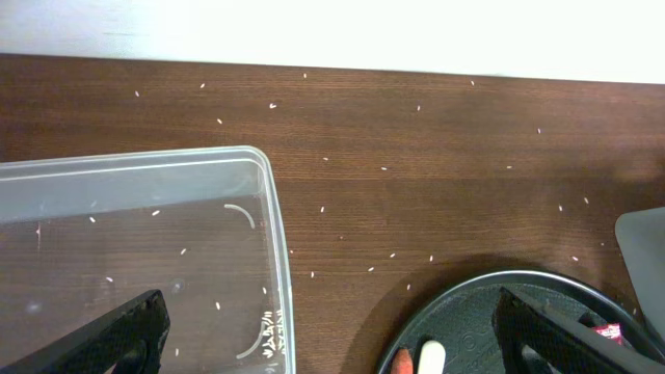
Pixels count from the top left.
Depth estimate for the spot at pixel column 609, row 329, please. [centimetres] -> Depth: 35.1 cm.
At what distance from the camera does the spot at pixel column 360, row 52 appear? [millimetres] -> Maybe 404 mm.
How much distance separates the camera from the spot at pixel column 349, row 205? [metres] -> Its depth is about 0.371 m.
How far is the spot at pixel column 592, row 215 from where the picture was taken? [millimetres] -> Roughly 413 mm.
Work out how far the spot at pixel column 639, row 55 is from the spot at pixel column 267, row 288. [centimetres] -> Around 55.1 cm, point to point.
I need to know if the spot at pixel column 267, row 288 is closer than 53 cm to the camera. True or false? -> true
